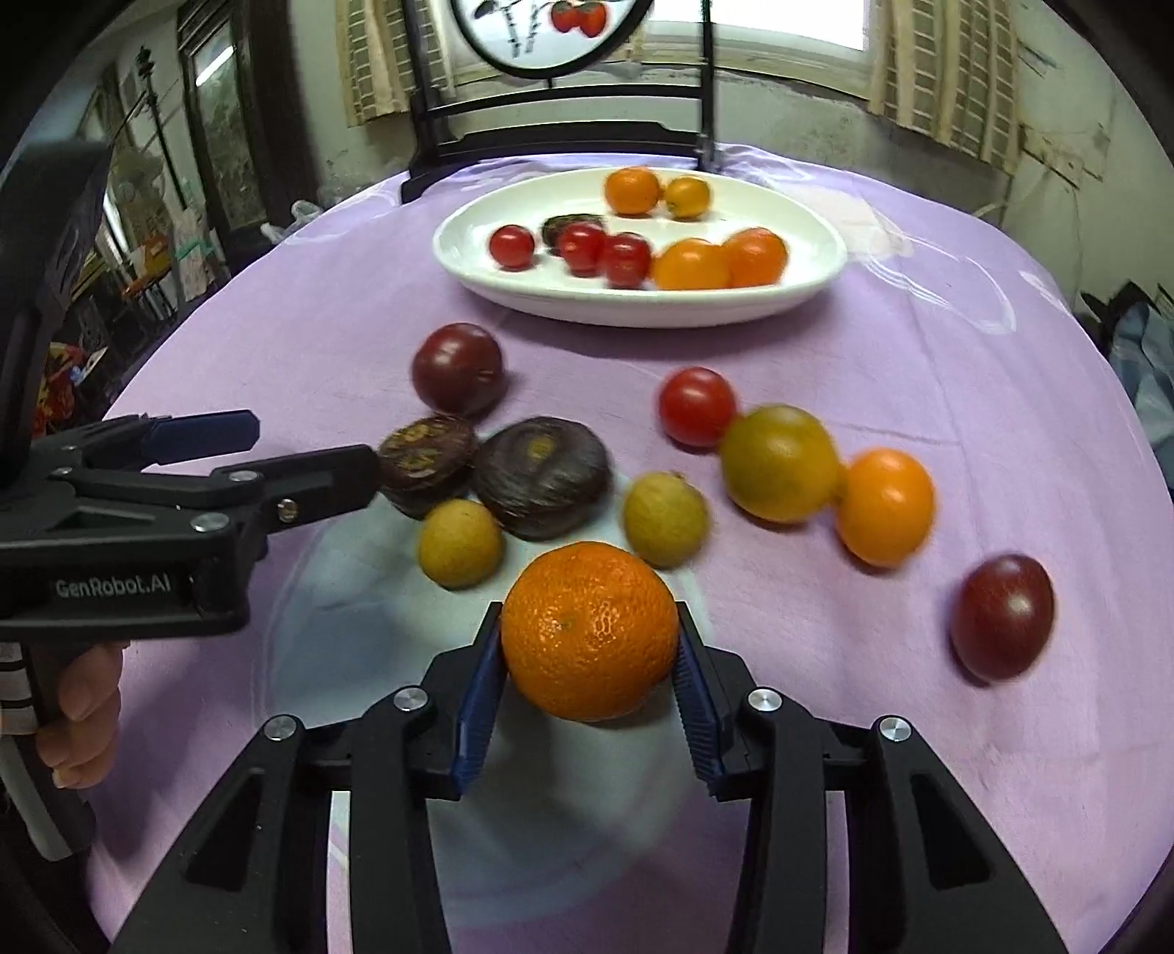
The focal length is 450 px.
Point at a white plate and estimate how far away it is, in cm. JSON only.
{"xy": [544, 289], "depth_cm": 17.5}
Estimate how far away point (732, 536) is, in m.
0.145
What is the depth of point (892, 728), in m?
0.061
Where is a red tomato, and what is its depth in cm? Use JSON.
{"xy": [698, 405], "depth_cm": 15.5}
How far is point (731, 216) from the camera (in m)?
0.291
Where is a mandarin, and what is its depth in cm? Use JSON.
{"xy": [588, 617], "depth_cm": 9.4}
